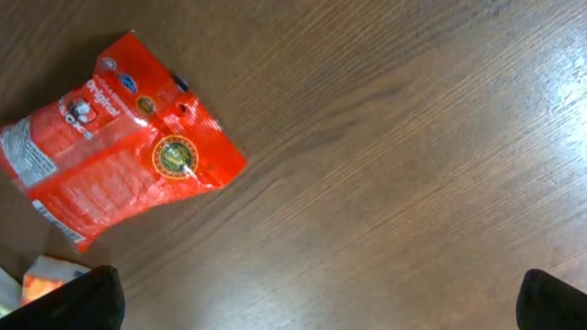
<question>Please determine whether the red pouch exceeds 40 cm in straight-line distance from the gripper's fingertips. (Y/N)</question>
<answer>N</answer>
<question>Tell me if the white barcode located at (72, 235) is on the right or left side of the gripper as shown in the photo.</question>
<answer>left</answer>
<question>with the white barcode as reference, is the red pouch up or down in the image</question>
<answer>up</answer>
